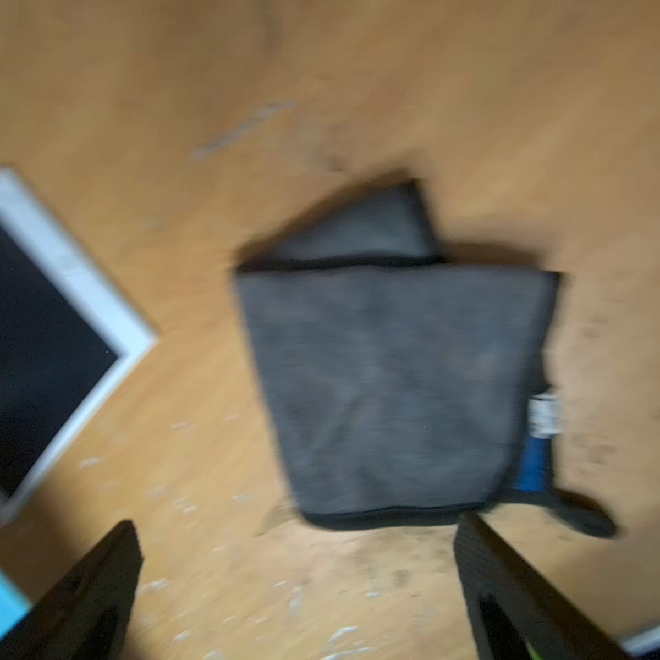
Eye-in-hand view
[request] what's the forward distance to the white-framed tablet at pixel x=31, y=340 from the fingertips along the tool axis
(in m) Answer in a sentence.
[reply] Moving straight along its axis, the tool tip reaches the level of the white-framed tablet at pixel x=31, y=340 after 0.193 m.
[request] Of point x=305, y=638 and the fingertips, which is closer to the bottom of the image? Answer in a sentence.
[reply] Point x=305, y=638 is closer to the bottom edge than the fingertips.
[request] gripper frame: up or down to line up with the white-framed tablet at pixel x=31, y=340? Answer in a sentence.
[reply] For pointing at the white-framed tablet at pixel x=31, y=340, the required vertical shift in gripper coordinates is down.
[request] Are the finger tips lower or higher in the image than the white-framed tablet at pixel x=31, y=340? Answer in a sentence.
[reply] The finger tips are lower in the image.
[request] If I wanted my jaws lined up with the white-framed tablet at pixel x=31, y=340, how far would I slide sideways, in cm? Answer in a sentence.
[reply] The sideways correction needed to align the end effector with the white-framed tablet at pixel x=31, y=340 is 20.1 cm left.
